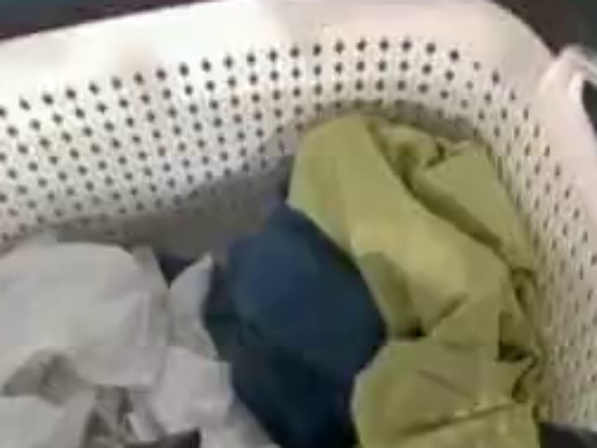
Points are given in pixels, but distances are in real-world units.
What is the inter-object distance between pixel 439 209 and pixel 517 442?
134 mm

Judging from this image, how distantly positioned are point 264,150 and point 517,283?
0.607ft

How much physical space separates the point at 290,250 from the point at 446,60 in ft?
0.46

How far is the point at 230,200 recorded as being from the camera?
1.801 ft

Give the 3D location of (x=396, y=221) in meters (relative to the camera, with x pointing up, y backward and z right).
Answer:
(0.001, -0.419, 0.053)

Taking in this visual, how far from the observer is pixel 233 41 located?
442mm

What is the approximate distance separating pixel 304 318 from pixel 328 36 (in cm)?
15.9

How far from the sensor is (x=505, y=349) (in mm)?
431

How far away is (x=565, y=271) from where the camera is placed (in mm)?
403

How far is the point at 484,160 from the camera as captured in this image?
452 mm

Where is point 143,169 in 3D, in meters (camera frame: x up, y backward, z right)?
(0.034, -0.512, -0.099)

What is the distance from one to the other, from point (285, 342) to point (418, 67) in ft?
0.58

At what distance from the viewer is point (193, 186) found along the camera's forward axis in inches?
20.97

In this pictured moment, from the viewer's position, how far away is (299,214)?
1.538 feet

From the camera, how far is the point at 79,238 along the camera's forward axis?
54.2cm

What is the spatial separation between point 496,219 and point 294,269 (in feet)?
0.39

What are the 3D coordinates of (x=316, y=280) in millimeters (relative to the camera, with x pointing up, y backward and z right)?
(-33, -446, 11)

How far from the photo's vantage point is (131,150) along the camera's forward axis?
49.6cm
